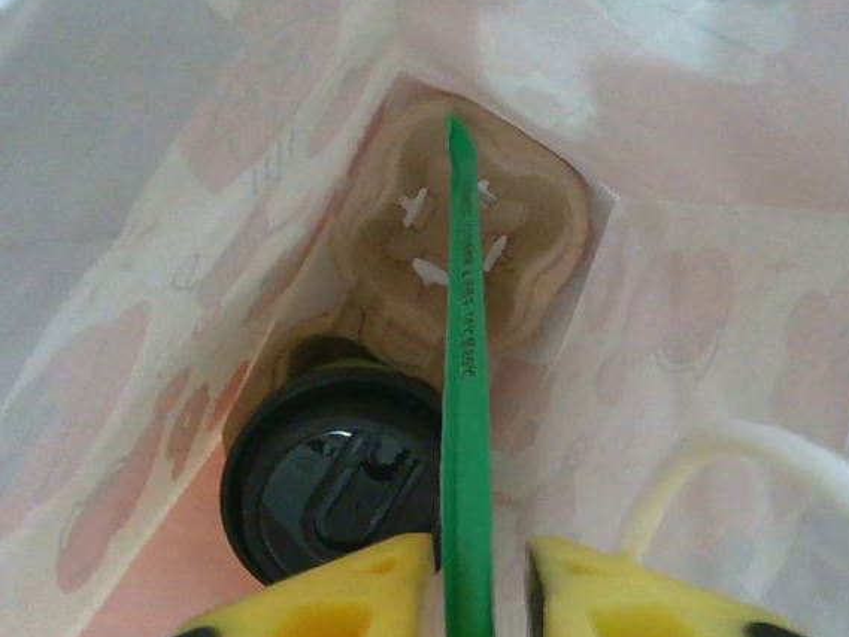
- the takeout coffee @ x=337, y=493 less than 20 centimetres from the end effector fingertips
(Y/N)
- Y
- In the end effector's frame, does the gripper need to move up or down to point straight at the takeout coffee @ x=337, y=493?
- down
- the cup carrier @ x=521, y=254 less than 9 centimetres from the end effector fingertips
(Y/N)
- N
